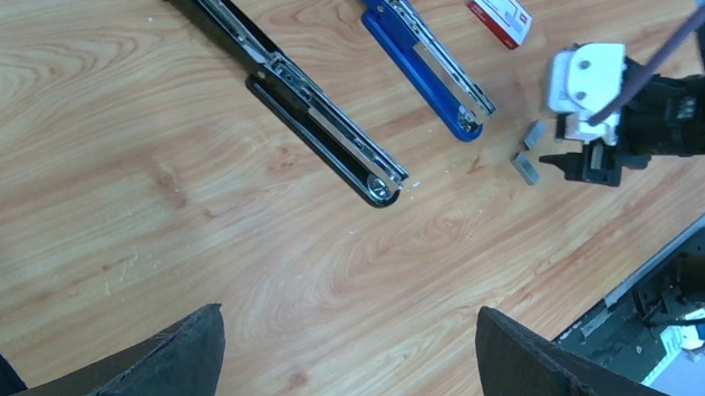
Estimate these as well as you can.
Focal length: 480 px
Quick one: lateral offset from the jaws to the blue stapler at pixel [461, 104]? [inches]
Answer:
3.9 inches to the right, roughly.
How far away along the pointing direction is the blue stapler from the gripper fingertips? [inches]
Answer:
12.3 inches forward.
